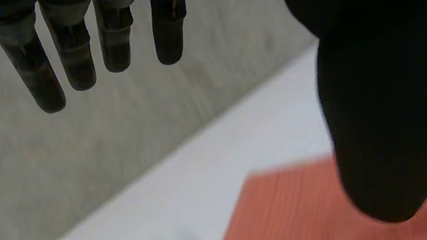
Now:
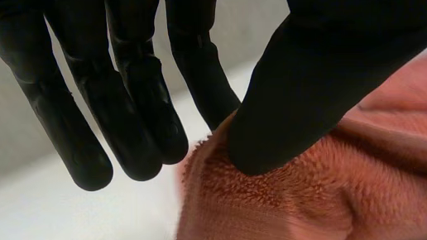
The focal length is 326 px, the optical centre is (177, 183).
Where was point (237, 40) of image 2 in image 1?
[259, 46]
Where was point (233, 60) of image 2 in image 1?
[259, 69]
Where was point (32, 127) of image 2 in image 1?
[65, 181]
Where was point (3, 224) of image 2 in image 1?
out of view
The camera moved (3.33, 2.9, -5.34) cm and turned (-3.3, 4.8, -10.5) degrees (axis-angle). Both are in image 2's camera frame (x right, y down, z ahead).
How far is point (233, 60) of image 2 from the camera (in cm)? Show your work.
Same point in image 1: (259, 69)
Lens distortion: small
Without the rotation = (259, 69) rotated by (3.3, -4.8, 10.5) degrees = (253, 65)
Disparity in x = 253 - 233 = 20 px
Pixels from centre = 253 - 177 = 76 px
Depth = (focal length · move right - pixels from centre · move ahead) / disparity = (326 · 3.33 - 76 · (-5.34)) / 20 = (1085.58 - (-405.84)) / 20 = 1491.42 / 20 = 74.6 cm
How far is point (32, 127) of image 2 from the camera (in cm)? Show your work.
Same point in image 1: (65, 181)
Lens distortion: small
Without the rotation = (65, 181) rotated by (3.3, -4.8, 10.5) degrees = (37, 138)
Disparity in y = 138 - 127 = 11 px
Pixels from centre = 138 - 183 = -45 px
Depth = (focal length · move down - pixels from centre · move ahead) / disparity = (326 · 2.9 - (-45) · (-5.34)) / 11 = (945.4 - 240.3) / 11 = 705.1 / 11 = 64.1 cm
